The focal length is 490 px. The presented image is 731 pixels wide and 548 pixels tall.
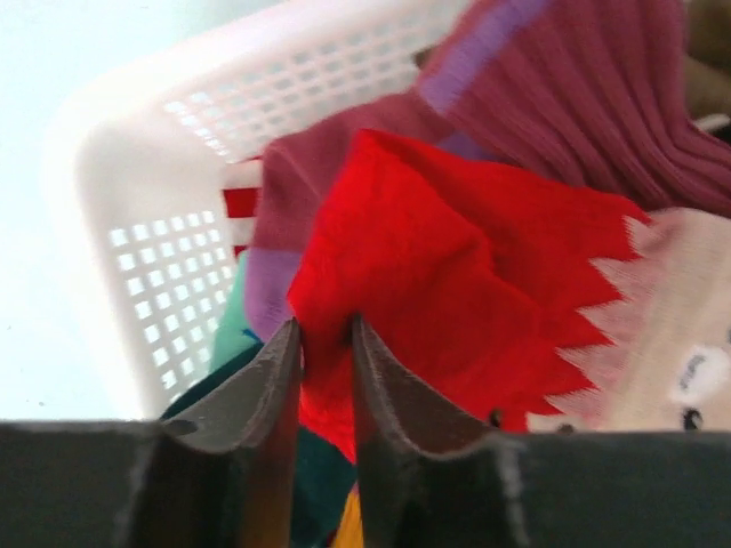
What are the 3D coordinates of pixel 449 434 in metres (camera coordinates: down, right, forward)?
(0.023, 0.012, 0.071)

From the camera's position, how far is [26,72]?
0.265 meters

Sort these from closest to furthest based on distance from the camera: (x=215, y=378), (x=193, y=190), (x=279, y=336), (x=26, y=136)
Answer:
(x=279, y=336) → (x=215, y=378) → (x=193, y=190) → (x=26, y=136)

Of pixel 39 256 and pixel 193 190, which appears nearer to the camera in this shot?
pixel 193 190

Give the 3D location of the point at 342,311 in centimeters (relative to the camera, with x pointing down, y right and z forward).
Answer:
(1.1, -0.7, 14.0)

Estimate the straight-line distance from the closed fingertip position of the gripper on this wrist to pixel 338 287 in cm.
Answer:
1.8

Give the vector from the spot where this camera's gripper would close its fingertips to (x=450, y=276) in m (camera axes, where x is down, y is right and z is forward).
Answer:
(-0.016, 0.038, 0.001)

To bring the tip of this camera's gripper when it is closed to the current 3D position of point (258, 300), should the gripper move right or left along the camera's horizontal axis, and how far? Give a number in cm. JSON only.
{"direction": "left", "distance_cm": 3.3}

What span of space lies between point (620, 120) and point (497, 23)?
0.057 meters

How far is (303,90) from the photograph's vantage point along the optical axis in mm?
199

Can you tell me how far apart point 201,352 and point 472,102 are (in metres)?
0.157

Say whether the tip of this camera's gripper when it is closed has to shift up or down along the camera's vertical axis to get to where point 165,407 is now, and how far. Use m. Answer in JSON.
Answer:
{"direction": "down", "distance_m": 0.037}

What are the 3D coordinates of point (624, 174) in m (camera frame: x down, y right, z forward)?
(-0.034, 0.088, 0.174)

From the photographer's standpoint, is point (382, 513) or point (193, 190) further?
point (193, 190)

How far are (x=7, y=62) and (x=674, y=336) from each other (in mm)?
348

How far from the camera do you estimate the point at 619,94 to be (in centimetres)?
15.9

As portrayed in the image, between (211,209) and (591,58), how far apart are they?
18.0 cm

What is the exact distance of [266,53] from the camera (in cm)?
16.8

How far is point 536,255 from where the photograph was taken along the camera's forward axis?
15.6 cm

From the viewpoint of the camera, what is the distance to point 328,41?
0.566 feet

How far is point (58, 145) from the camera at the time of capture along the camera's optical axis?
6.73 inches

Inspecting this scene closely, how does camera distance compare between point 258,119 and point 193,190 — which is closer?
point 258,119

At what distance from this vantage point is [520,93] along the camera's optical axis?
0.148m

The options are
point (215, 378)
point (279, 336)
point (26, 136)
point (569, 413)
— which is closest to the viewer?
point (279, 336)

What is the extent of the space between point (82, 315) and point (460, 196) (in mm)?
146

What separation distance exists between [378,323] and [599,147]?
95 mm

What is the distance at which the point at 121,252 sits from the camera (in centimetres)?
19.0
